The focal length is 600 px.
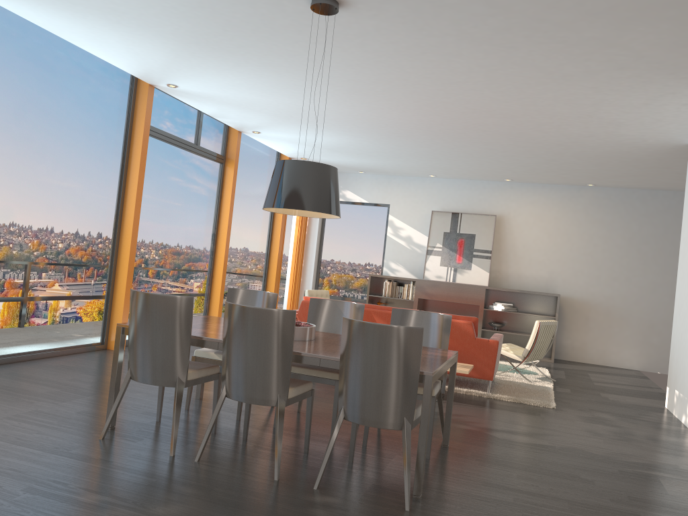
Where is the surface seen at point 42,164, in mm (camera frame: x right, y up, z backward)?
(-2973, 873, -5878)

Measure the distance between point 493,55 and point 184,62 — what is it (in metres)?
3.07

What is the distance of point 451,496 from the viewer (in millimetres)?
3432

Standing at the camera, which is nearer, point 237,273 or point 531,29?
point 531,29

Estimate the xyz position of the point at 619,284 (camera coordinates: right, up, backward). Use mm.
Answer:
(4835, -558, -10471)

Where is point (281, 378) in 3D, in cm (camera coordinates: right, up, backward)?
(-37, -74, -353)

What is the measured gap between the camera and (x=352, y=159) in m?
10.5

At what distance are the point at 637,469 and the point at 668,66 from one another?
3175 millimetres

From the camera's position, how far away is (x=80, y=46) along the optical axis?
19.4 ft

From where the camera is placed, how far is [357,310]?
16.0 ft

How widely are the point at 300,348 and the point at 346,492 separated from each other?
0.90m

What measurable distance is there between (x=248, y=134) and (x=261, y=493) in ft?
22.9

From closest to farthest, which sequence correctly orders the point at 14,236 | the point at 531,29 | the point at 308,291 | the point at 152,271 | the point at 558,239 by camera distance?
the point at 531,29
the point at 14,236
the point at 152,271
the point at 308,291
the point at 558,239

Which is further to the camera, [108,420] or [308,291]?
[308,291]

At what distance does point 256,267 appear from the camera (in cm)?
1056

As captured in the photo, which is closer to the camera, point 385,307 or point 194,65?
point 194,65

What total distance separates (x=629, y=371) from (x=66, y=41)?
9566 millimetres

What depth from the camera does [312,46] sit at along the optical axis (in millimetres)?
5223

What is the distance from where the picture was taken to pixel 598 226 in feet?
34.9

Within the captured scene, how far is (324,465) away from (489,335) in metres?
8.10

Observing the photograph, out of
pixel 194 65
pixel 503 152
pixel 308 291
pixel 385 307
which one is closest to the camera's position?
pixel 194 65

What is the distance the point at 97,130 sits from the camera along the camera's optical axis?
21.4ft

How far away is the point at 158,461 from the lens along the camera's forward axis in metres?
3.49
